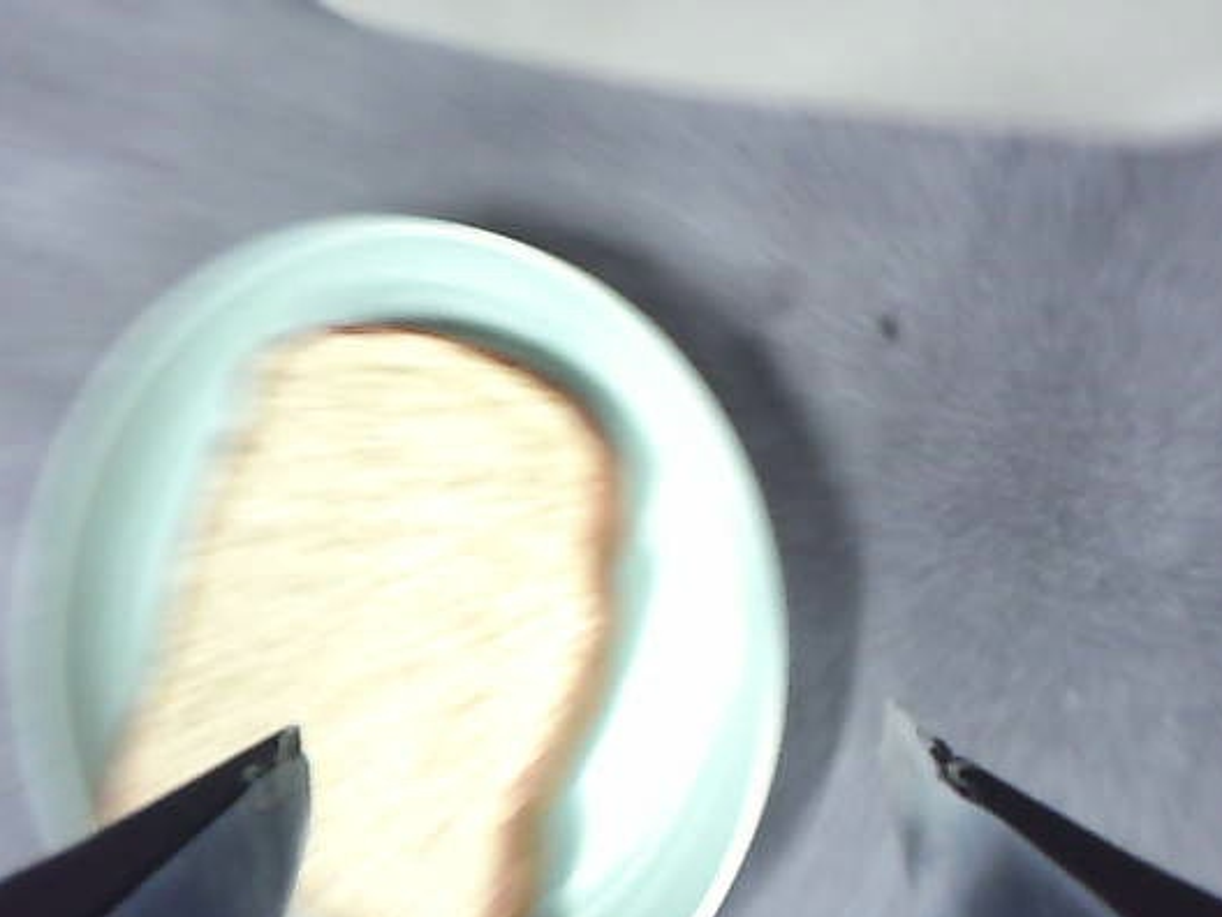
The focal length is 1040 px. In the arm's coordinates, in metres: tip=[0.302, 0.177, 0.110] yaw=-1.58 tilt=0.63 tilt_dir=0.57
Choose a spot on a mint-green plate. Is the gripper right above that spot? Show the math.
Mint-green plate: at (656, 820)
Spot straight below the gripper: (745, 738)
Error right in the picture ≈ -0.023 m
Error up in the picture ≈ -0.018 m
Picture right, in the arm's axes = (cos(yaw), sin(yaw)) = (cos(-1.58), sin(-1.58)) = (-0.009, -1.000)
Picture up, in the arm's axes = (-sin(yaw), cos(yaw)) = (1.000, -0.009)
Move = error right × picture right + error up × picture up = -0.023 × (-0.009, -1.000) + (-0.018) × (1.000, -0.009) = (-0.018, 0.023) m
Goal = tip + move = (0.302, 0.177) + (-0.018, 0.023) = (0.284, 0.200) m
Length of the move = √((-0.018)² + 0.023²) = 0.029 m
Lined up (within 0.02 m)? 0.029 ≥ 0.02, so no
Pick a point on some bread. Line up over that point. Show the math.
Bread: at (392, 591)
Spot straight below the gripper: (745, 738)
Error right in the picture ≈ -0.080 m
Error up in the picture ≈ 0.031 m
Picture right, in the arm's axes = (cos(yaw), sin(yaw)) = (cos(-1.58), sin(-1.58)) = (-0.009, -1.000)
Picture up, in the arm's axes = (-sin(yaw), cos(yaw)) = (1.000, -0.009)
Move = error right × picture right + error up × picture up = -0.080 × (-0.009, -1.000) + 0.031 × (1.000, -0.009) = (0.032, 0.080) m
Goal = tip + move = (0.302, 0.177) + (0.032, 0.080) = (0.334, 0.257) m
Length of the move = √(0.032² + 0.080²) = 0.086 m
Lined up already (within 0.02 m)? 0.086 ≥ 0.02, so no
